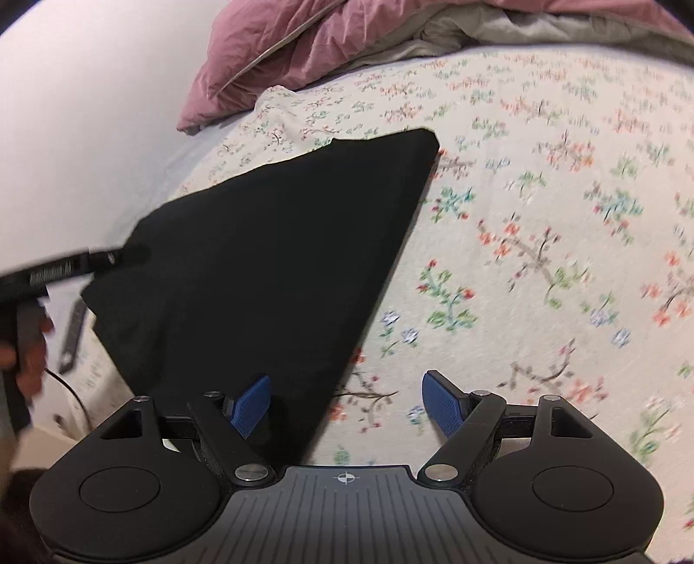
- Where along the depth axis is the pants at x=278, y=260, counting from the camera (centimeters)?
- 21.1 cm
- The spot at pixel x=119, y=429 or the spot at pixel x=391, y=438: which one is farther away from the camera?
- The spot at pixel x=391, y=438
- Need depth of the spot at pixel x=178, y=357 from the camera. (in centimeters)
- 19.6 cm
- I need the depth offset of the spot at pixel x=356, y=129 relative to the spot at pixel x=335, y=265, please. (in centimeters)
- 16.9 cm
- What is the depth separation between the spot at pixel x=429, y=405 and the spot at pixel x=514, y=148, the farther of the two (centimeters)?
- 9.4 cm
